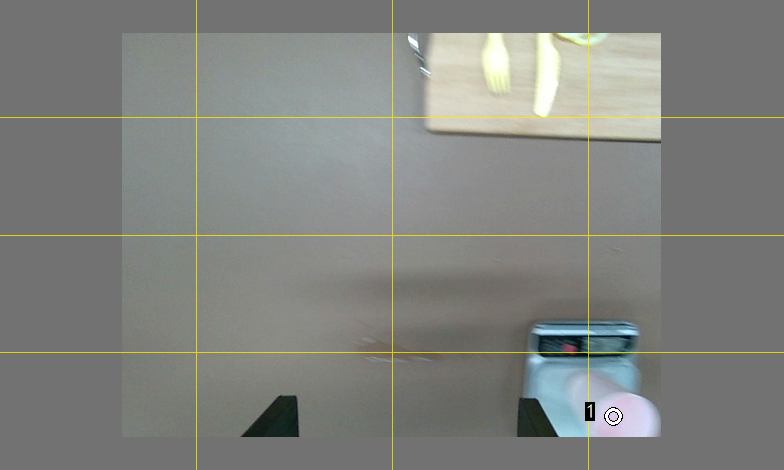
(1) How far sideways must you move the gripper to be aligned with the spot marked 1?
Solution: 20.1 cm to the right
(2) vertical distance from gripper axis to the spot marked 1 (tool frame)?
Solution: 11.8 cm down
